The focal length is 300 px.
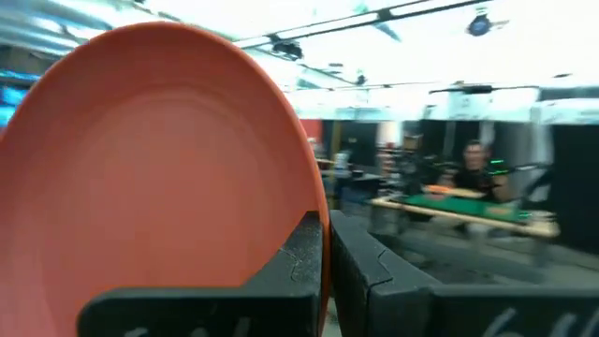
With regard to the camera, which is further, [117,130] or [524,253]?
[524,253]

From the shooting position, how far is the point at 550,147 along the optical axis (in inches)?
116.46

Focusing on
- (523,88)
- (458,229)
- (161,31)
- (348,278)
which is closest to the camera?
(348,278)

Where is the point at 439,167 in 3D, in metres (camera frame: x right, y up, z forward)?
(1.412, 0.034, 3.015)

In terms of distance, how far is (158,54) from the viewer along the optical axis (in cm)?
13.8

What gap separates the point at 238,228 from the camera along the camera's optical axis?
14.0cm

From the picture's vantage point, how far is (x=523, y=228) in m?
2.002

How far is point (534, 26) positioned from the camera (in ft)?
10.873

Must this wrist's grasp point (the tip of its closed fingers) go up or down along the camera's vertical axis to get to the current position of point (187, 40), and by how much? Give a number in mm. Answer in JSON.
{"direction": "up", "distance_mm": 75}

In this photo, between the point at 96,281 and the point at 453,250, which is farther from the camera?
the point at 453,250

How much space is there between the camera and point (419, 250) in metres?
2.711

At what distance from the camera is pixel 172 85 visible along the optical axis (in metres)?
0.146

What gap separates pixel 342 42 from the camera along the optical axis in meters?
4.303

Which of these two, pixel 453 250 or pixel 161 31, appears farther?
pixel 453 250

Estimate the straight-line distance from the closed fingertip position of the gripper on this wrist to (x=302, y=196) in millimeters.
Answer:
18

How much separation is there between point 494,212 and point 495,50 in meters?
2.195

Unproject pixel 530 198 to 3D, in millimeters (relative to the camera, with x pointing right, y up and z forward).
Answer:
(2096, -255, 2712)

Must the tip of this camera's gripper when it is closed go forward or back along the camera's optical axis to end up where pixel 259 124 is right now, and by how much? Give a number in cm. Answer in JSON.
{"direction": "forward", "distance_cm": 2.5}

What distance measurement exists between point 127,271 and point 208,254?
43 mm

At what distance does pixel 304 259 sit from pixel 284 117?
0.068 m

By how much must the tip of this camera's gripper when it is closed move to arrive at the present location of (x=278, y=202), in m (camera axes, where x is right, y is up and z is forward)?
(-0.019, 0.005, 0.023)

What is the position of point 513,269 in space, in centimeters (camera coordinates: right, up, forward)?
(164.2, -74.9, 229.0)

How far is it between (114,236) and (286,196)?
0.299 feet

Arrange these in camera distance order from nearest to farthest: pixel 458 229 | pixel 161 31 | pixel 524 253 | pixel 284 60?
pixel 161 31, pixel 524 253, pixel 458 229, pixel 284 60

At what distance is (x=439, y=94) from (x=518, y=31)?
101.2 cm

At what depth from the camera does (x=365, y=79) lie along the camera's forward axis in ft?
14.061

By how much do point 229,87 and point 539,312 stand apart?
12.8cm
